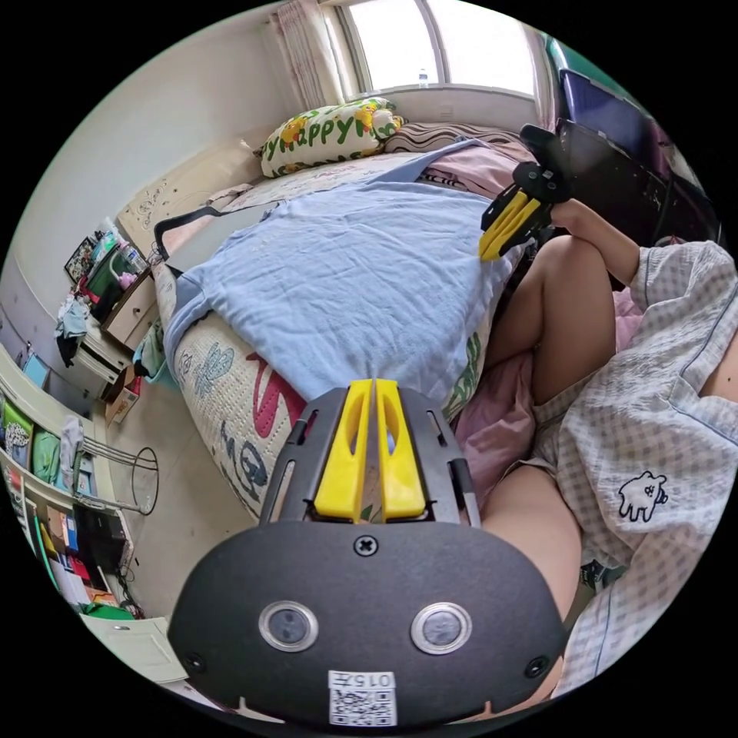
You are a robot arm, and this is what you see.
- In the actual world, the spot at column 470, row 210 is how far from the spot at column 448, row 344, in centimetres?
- 31.0 cm
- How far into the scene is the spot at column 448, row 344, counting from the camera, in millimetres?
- 195 mm
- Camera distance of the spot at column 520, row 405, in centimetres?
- 38.1 cm
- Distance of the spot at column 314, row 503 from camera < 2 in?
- no
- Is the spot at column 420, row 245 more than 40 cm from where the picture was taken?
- no
